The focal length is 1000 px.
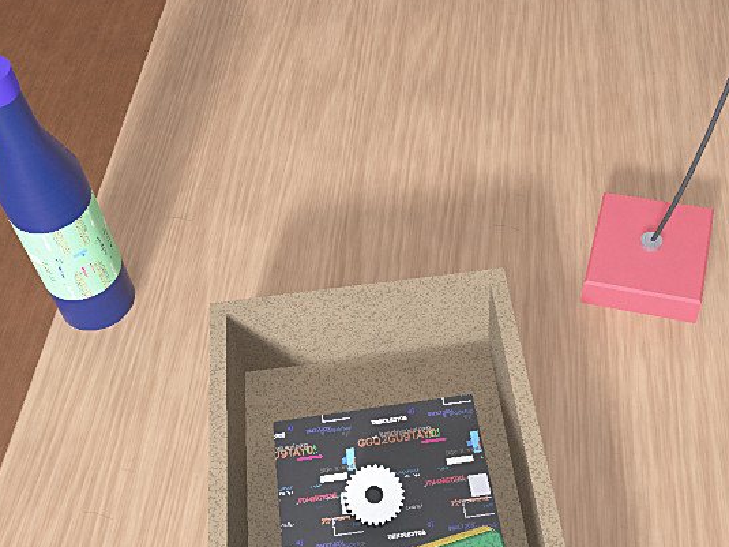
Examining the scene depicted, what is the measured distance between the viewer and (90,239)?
69.9 cm

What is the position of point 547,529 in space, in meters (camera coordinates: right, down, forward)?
(0.102, 0.143, 0.556)

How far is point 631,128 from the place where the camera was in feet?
2.789

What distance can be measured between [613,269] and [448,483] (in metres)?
0.214

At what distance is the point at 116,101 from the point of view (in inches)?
92.72

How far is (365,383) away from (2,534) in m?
0.269

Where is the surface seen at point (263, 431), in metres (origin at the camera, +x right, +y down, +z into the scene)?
(-0.071, 0.111, 0.693)

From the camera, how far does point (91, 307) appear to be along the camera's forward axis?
742mm

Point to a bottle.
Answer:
(49,203)

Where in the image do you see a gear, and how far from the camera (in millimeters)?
[376,483], 595 millimeters

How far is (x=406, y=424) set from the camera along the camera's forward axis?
64.7cm

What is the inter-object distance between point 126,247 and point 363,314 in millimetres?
240

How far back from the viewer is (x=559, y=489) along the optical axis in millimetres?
652

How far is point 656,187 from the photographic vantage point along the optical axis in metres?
0.807

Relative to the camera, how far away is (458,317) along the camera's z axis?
695mm

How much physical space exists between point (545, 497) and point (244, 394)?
0.239 meters
